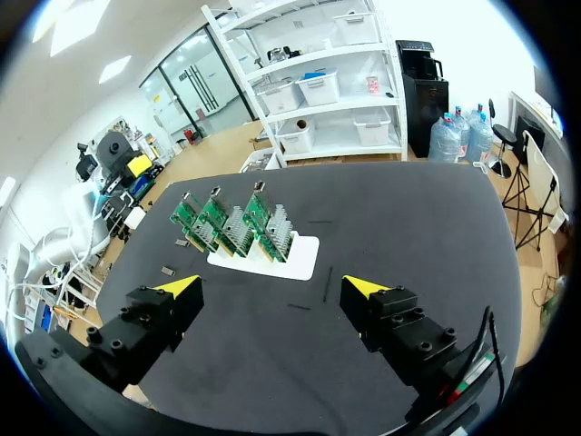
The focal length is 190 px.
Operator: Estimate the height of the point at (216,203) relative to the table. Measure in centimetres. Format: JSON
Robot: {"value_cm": 13.4}
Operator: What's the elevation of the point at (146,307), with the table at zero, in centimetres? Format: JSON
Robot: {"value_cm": 23.0}
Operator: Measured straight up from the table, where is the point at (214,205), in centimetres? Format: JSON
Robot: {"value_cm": 13.5}
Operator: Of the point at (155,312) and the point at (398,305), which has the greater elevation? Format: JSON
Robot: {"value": "point at (155,312)"}
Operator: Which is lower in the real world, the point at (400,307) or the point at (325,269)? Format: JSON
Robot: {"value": "point at (325,269)"}
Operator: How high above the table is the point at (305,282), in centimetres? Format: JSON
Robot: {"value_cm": 0.0}
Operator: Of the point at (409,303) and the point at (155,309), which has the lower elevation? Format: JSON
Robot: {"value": "point at (409,303)"}
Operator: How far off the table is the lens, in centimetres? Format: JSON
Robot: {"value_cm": 27.4}
